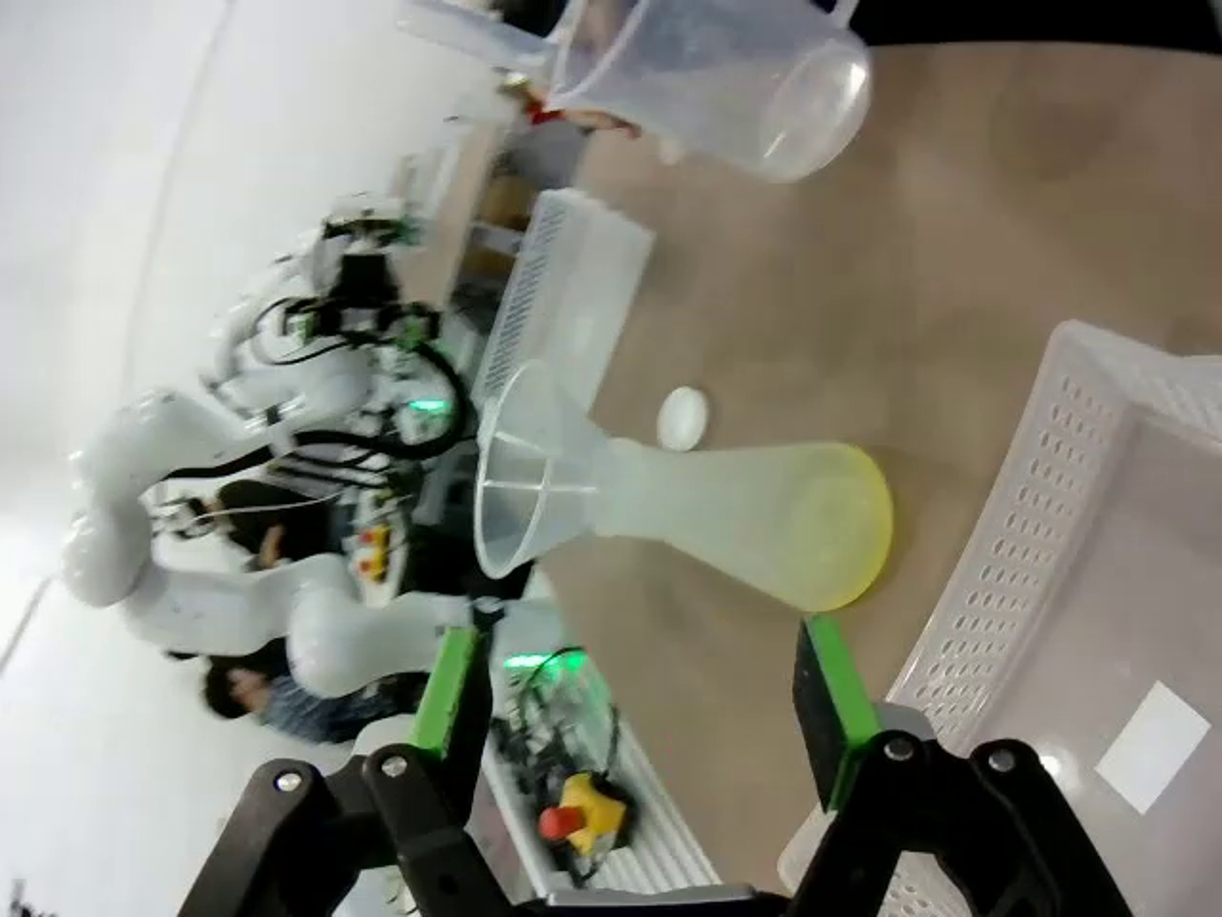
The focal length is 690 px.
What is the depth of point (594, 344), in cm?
72.8
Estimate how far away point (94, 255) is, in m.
3.182
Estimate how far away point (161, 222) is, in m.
3.357
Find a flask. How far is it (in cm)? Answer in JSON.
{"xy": [707, 512], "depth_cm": 33.2}
